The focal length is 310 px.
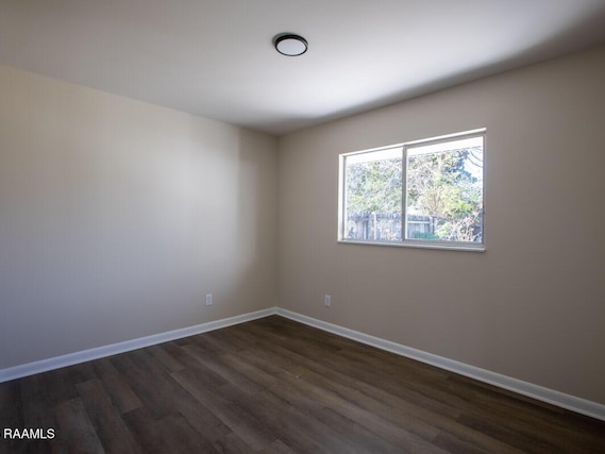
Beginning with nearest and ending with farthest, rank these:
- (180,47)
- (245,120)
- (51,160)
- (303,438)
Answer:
(303,438) → (180,47) → (51,160) → (245,120)

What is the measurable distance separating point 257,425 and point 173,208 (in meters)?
2.32

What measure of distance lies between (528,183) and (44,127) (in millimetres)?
3909

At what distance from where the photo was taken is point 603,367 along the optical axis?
208cm

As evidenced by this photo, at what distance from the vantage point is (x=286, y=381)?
2.54 meters

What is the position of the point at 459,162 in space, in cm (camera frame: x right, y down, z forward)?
(141, -58, 281)

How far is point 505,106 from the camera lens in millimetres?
2480

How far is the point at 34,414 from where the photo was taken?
2034 millimetres

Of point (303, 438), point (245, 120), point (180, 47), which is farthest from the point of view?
point (245, 120)

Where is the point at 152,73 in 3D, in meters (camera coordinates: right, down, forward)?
(-1.25, -1.27, 2.59)

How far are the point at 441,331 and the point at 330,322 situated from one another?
52.0 inches

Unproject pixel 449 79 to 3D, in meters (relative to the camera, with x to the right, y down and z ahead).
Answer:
(1.22, -1.23, 2.61)

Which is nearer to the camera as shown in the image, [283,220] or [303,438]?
[303,438]

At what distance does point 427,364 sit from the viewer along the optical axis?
2866mm

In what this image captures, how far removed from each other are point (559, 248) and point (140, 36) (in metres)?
3.25

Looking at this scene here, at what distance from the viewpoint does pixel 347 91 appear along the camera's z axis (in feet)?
9.58

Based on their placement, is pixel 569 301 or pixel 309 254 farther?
pixel 309 254

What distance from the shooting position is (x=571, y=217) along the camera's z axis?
7.21ft

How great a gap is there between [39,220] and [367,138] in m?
3.13

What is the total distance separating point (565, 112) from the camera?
2227mm

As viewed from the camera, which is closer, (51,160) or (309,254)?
(51,160)

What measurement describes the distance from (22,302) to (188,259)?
1.43 m

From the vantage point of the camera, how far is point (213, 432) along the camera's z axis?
6.25 feet
